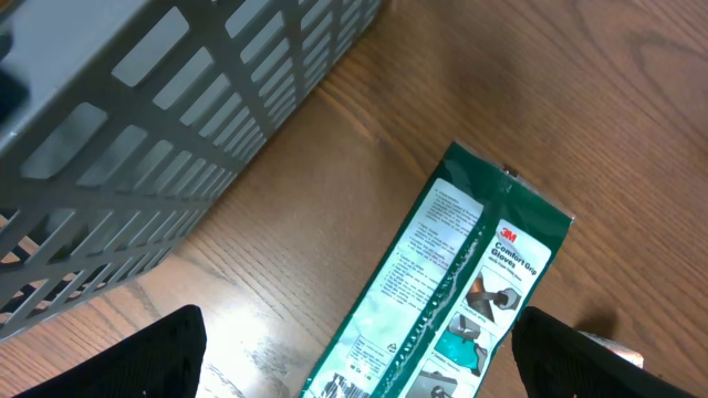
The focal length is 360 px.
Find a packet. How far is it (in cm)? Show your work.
Position in the image: (480, 236)
Edges: (377, 267), (500, 342)
Size in pixels = √((500 − 377)² + (342 − 267)²) = 144 px
True size ≈ 12.9 cm
Distance = focal length × true size ÷ size in pixels = 360 × 12.9 ÷ 144 = 32.2 cm
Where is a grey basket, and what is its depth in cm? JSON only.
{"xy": [128, 147], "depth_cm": 12.7}
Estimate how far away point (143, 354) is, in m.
0.069
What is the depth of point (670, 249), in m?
0.351
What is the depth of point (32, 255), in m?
0.130
